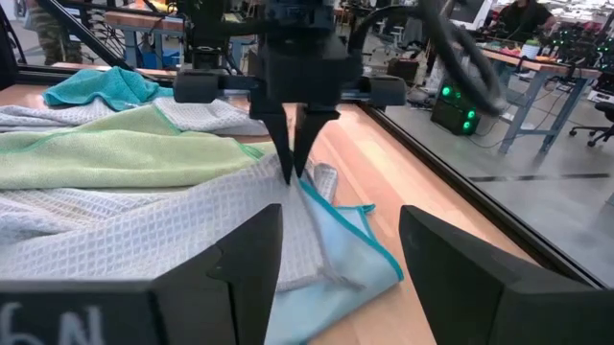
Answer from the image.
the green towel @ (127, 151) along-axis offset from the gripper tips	29.5 centimetres
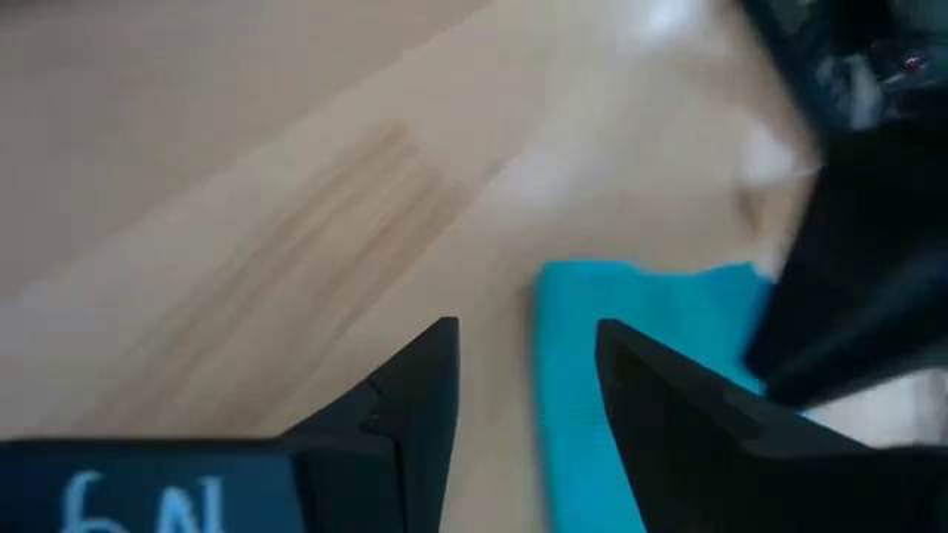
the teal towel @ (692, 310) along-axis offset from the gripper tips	7.7 centimetres
